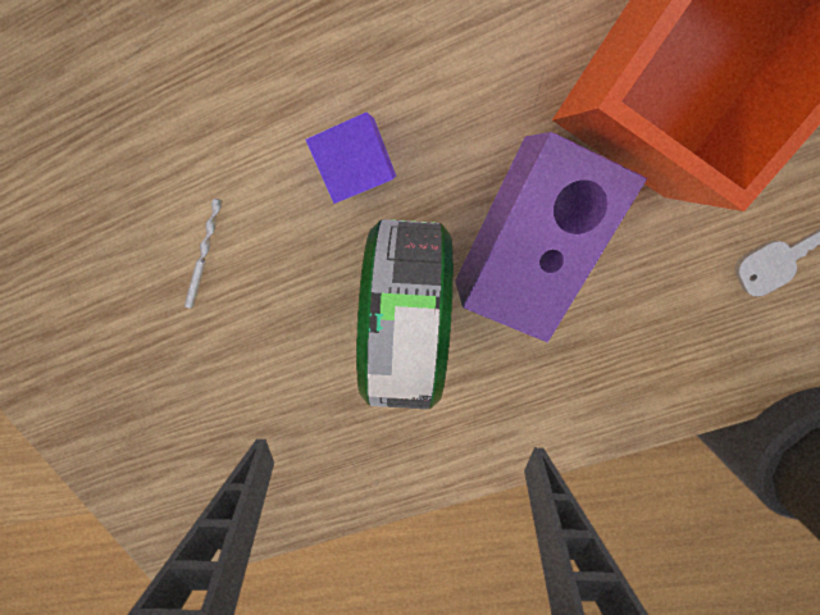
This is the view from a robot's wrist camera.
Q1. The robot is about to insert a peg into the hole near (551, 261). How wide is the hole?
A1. 1.1 centimeters.

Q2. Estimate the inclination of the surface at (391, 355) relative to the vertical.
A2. 89 degrees.

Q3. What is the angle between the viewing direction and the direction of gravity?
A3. 21 degrees.

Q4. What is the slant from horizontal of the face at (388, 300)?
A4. 27 degrees.

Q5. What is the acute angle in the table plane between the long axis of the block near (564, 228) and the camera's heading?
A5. 20 degrees.

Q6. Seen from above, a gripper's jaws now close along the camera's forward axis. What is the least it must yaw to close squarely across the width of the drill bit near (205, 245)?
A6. 66 degrees.

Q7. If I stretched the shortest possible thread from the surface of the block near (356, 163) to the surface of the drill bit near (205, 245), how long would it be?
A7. 6.1 centimeters.

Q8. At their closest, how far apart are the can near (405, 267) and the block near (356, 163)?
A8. 1.5 centimeters.

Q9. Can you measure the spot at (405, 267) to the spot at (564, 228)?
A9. 8.5 centimeters.

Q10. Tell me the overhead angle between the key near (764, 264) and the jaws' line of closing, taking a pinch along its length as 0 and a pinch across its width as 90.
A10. 38 degrees.

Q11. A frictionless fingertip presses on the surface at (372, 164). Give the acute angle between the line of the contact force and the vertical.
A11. 0 degrees.

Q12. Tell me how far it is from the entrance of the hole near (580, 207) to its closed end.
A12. 3.3 centimeters.

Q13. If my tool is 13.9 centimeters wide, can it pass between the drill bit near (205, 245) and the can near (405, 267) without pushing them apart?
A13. No.

